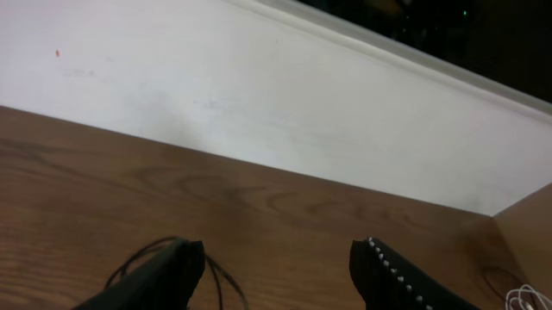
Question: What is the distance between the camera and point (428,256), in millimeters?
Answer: Around 728 mm.

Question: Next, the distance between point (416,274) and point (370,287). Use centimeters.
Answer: Somewhere around 2.6 cm.

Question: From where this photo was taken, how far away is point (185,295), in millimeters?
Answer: It's about 93 mm away.

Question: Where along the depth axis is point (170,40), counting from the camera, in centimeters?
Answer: Looks like 48.1 cm.

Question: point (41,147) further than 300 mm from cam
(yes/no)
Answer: Yes

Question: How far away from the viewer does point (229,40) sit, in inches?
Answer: Somewhere near 19.1 in.

